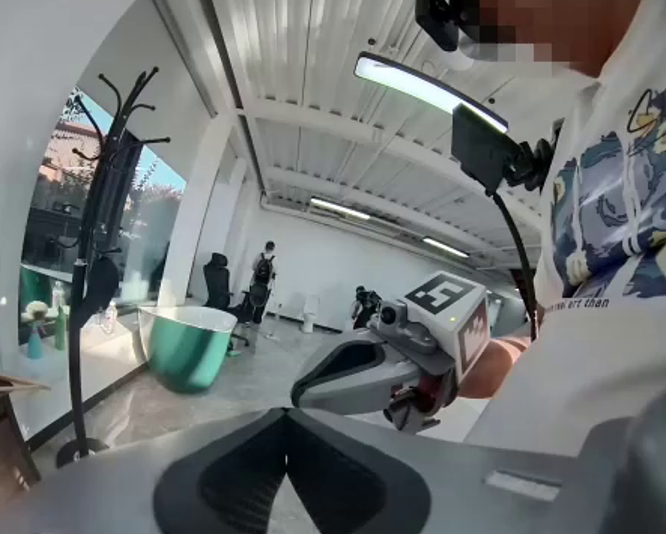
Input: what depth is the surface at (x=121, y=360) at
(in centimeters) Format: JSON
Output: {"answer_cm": 101.6}
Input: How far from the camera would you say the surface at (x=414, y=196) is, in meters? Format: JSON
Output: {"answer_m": 3.508}
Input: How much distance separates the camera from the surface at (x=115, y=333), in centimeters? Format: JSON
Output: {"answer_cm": 100.7}
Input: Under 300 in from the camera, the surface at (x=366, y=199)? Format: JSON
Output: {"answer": true}
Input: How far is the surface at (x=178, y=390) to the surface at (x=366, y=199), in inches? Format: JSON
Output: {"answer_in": 145.9}
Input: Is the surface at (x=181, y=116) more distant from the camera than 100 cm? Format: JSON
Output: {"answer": true}
